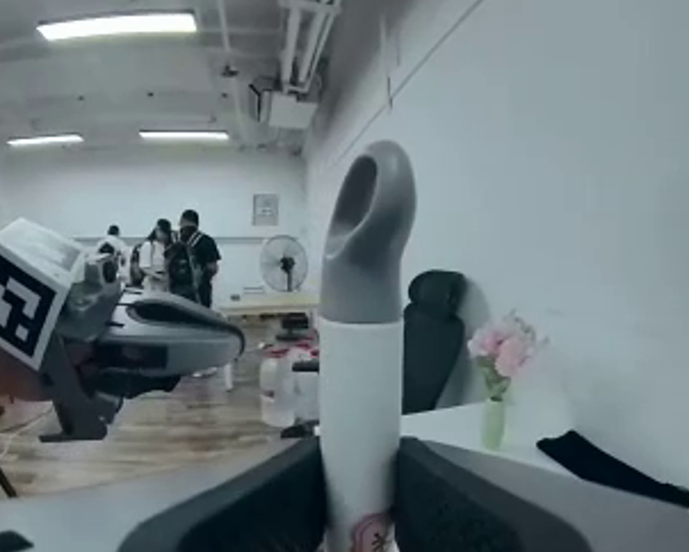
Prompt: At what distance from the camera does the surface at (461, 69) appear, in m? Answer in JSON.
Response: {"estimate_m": 1.194}

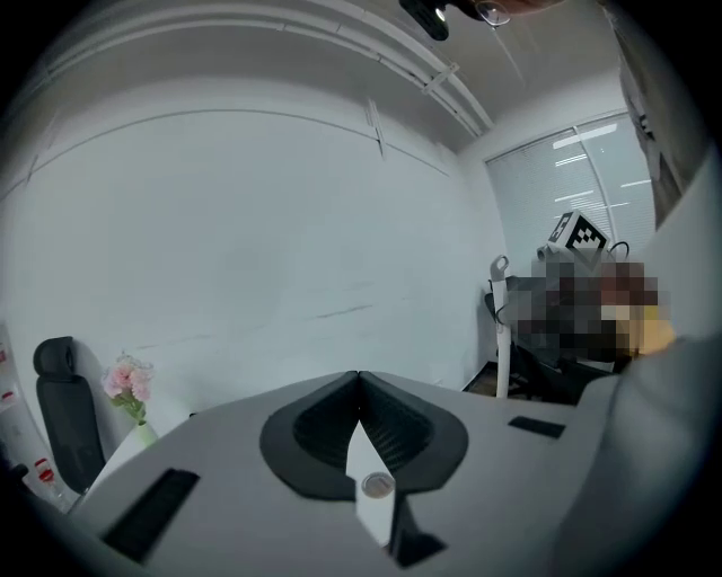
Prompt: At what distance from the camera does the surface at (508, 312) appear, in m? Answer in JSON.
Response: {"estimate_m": 0.190}

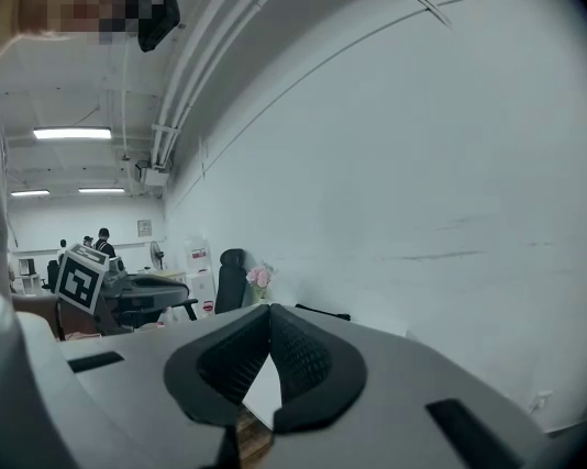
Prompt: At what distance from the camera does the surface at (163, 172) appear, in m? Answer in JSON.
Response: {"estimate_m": 2.895}

